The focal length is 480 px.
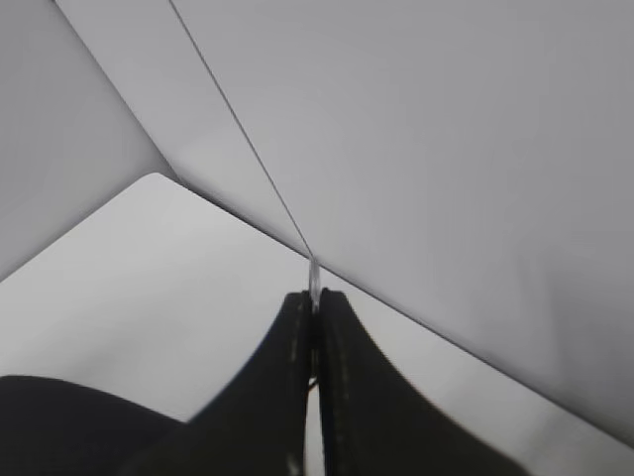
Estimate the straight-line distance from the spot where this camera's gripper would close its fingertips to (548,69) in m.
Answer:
0.090

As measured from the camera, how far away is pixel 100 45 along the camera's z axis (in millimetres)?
525

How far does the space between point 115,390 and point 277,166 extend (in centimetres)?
23.3

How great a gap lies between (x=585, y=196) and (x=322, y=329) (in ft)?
0.326

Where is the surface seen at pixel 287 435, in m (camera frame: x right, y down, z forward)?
(-0.004, 0.028, 0.063)

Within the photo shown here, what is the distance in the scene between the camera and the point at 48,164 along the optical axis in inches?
25.02

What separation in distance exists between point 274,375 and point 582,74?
4.12 inches

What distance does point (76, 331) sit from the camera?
486 millimetres

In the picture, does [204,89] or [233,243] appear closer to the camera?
[204,89]

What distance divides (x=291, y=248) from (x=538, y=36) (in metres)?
0.342

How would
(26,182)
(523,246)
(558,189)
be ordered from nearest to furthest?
(558,189), (523,246), (26,182)

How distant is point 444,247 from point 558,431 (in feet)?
0.352

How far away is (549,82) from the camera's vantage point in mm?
131

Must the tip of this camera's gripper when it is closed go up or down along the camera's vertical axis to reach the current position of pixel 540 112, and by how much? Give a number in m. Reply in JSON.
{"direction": "up", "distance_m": 0.056}

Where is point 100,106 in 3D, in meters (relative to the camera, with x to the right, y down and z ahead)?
(-0.293, -0.151, 0.655)

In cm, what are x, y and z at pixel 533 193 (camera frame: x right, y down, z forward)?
(7.2, -0.9, 16.5)

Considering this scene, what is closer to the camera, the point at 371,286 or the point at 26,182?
the point at 371,286

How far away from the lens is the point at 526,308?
0.217m

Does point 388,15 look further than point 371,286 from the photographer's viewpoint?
No

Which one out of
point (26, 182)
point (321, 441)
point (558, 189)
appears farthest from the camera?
point (26, 182)

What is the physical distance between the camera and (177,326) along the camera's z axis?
42.7cm

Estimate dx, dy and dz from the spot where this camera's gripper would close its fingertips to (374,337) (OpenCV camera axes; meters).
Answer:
(0.039, 0.055, 0.209)

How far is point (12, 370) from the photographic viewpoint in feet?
1.583

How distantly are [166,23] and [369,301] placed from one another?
0.768 ft

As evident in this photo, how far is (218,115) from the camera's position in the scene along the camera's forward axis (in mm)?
358

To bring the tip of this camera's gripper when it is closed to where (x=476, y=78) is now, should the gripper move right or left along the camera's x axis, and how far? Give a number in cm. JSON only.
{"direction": "right", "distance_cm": 4.9}

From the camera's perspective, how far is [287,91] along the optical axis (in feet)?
0.817
